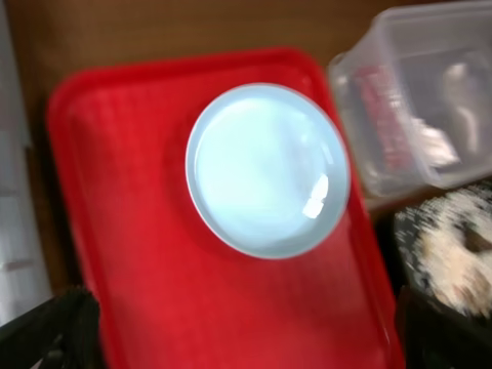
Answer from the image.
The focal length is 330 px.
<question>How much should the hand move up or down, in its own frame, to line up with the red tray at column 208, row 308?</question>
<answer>down: 7.0 inches</answer>
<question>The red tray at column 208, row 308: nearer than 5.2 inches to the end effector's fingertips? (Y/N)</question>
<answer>N</answer>
